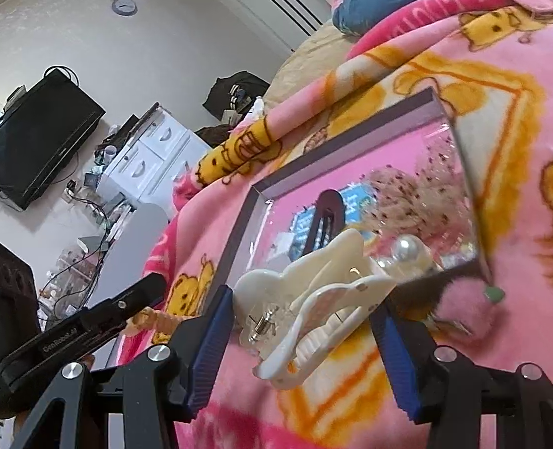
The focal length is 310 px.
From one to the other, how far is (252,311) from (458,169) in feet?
0.635

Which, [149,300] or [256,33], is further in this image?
[256,33]

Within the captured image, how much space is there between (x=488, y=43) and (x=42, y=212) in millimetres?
1823

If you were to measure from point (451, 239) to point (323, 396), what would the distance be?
0.517 feet

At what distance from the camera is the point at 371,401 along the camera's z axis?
0.183 metres

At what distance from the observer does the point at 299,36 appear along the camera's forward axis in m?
2.957

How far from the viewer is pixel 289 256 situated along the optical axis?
32.8 cm

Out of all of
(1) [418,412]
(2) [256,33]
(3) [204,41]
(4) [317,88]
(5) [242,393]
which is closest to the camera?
(1) [418,412]

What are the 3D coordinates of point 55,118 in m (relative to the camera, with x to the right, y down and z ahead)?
(-1.277, -0.585, 1.352)

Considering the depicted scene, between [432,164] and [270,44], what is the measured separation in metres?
3.490

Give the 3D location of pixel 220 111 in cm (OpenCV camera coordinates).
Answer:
(-44.4, -86.6, 225.2)

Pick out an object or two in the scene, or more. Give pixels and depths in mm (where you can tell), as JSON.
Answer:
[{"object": "wall television", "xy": [37, 138]}, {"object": "pink pom-pom", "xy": [470, 298], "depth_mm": 144}]

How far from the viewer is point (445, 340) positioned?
170mm

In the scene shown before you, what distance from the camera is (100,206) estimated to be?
1.401 m

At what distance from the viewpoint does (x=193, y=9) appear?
2435mm

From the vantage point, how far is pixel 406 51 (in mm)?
401

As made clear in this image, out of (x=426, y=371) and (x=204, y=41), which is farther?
(x=204, y=41)

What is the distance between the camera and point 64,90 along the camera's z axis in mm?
1400
